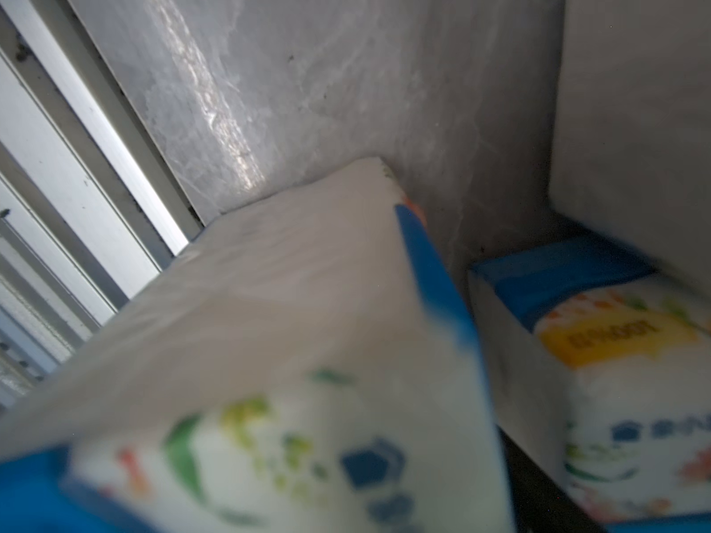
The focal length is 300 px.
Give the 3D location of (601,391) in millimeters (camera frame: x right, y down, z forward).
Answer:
(51, 24, 64)

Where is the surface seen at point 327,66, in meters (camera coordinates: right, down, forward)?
(-0.009, -0.058, 0.092)

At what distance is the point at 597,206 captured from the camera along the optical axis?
88 mm

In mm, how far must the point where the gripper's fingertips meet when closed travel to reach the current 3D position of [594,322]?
73

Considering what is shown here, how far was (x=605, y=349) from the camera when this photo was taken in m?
0.067

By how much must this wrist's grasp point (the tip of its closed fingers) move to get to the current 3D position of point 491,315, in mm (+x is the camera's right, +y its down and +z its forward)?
(48, -34, 8)

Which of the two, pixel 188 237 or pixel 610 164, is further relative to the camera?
pixel 188 237

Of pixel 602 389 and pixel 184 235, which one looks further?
pixel 184 235

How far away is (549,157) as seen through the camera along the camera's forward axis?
10.8 cm

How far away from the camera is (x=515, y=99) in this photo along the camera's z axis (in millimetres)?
99

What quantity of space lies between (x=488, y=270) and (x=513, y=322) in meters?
0.028

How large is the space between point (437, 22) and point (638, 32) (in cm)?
4.8

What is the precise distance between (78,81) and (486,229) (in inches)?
5.81

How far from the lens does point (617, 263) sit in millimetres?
91

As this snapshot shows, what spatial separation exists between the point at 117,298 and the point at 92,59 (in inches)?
3.29

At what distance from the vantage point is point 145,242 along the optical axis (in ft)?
0.380

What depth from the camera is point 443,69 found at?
9.4 cm

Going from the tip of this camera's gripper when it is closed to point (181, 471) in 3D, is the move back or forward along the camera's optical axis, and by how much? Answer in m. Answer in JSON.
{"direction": "back", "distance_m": 0.059}

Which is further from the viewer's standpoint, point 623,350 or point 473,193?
point 473,193

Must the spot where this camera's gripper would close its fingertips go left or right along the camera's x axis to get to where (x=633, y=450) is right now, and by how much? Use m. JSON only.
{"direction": "right", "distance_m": 0.064}

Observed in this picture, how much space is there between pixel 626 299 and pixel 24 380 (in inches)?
9.33

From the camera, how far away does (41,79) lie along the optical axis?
92mm

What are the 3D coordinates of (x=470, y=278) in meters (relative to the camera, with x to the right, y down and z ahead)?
(0.046, 0.004, 0.121)

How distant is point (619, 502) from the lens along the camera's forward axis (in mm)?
77

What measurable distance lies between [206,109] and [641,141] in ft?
0.395
